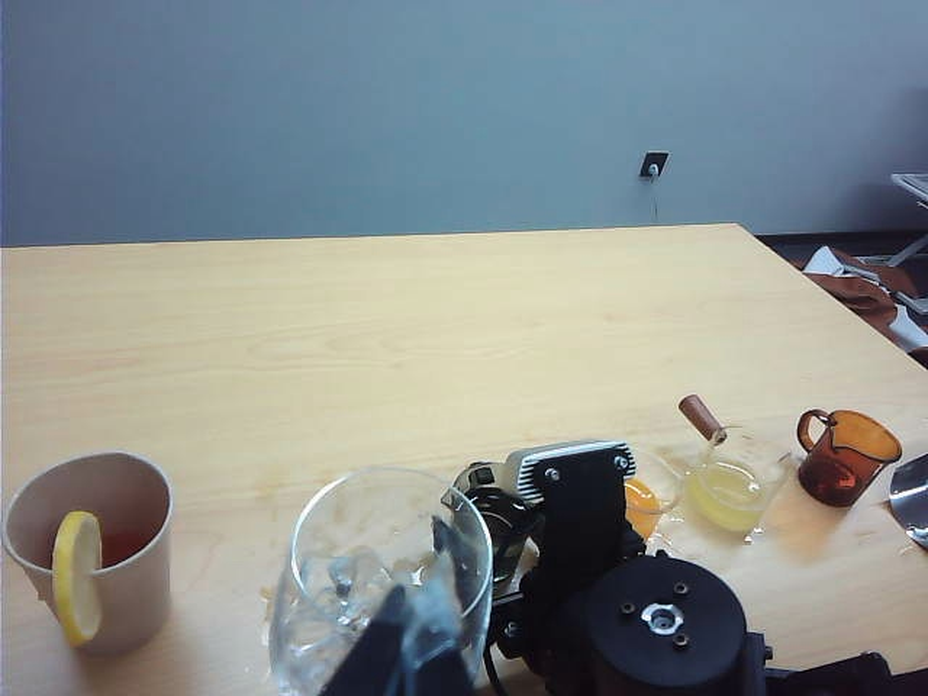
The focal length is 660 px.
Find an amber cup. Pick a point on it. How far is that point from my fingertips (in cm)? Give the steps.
Where the fingertips would meet: pixel (412, 613), depth ≈ 9.5 cm
Amber cup: pixel (856, 445), depth ≈ 54.6 cm
Ahead = object depth - fingertip depth = 54.6 - 9.5 = 45.1 cm
Right of the fingertips ≈ 32.3 cm
Down from the fingertips ≈ 4.2 cm
Total distance = √(ahead² + right² + down²) = √(45.1² + 32.3² + 4.2²) = 55.6 cm
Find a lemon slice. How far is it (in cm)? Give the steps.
Position in the image: (76, 557)
Edge pixels: (76, 511), (76, 645)
Size in the image = 645 - 511 = 134 px
True size ≈ 5.6 cm
Distance = focal length × true size / size in the image = 660 × 5.6 / 134 = 27.6 cm
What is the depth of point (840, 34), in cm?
225.2
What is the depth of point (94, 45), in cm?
139.6
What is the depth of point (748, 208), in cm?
263.8
